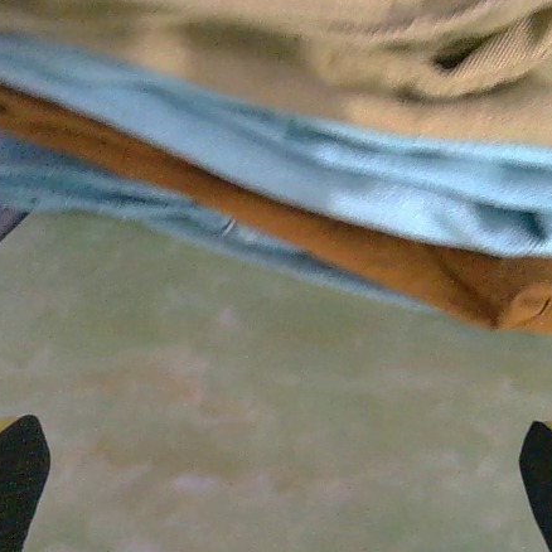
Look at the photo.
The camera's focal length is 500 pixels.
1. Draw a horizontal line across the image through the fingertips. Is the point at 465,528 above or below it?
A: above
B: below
B
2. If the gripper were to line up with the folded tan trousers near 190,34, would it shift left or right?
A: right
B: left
B
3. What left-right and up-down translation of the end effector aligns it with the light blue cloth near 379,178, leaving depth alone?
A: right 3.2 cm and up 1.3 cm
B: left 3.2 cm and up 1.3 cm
A
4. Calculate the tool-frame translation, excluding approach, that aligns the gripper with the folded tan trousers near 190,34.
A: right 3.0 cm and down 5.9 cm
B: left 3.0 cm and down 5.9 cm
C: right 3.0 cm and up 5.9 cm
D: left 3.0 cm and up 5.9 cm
D
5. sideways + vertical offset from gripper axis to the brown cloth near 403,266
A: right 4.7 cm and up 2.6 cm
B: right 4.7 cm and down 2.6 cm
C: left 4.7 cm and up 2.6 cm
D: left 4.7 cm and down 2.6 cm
B
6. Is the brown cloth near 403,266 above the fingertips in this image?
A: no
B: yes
B
